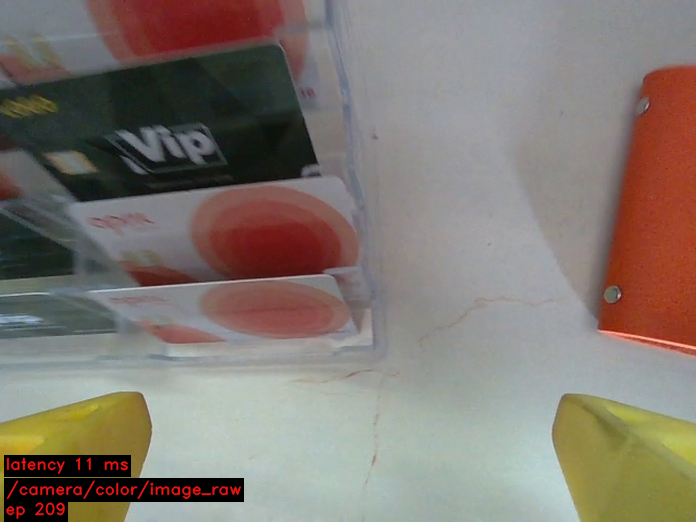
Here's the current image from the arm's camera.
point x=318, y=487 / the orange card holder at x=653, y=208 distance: 17 centimeters
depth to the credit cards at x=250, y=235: 13 centimeters
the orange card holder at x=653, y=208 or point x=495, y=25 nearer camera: The orange card holder at x=653, y=208
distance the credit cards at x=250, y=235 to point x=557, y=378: 13 centimeters
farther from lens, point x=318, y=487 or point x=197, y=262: Point x=318, y=487
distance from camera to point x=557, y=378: 16 centimeters
